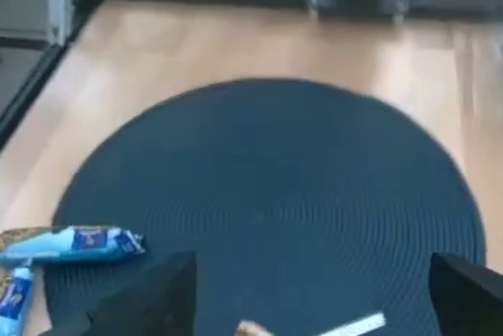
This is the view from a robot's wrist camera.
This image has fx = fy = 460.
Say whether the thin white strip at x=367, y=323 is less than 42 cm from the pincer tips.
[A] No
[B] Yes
B

